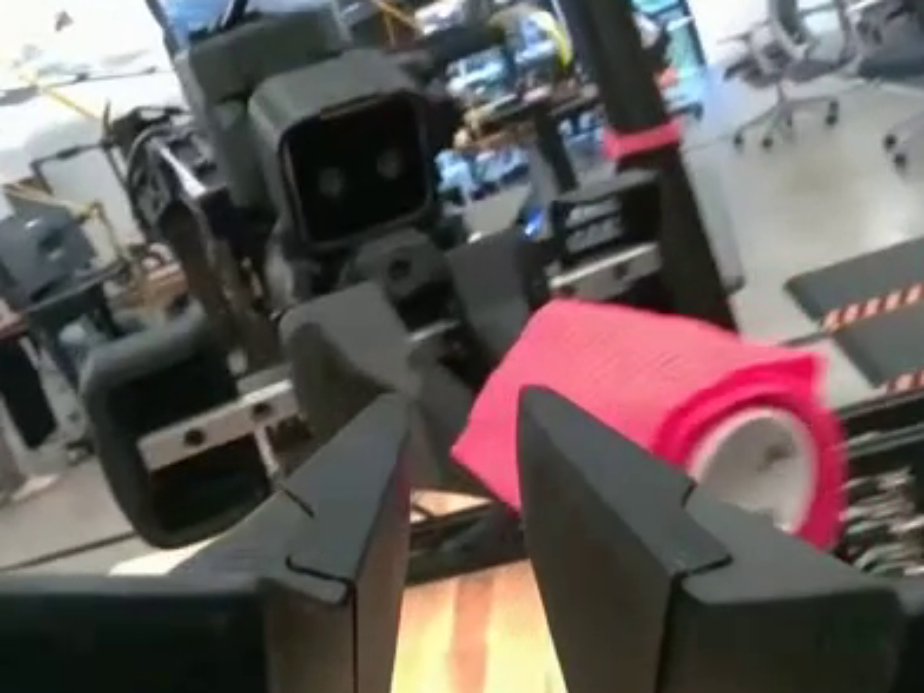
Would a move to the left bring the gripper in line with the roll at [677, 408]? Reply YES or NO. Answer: NO.
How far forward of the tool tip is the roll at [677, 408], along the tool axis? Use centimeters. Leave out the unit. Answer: 1.5
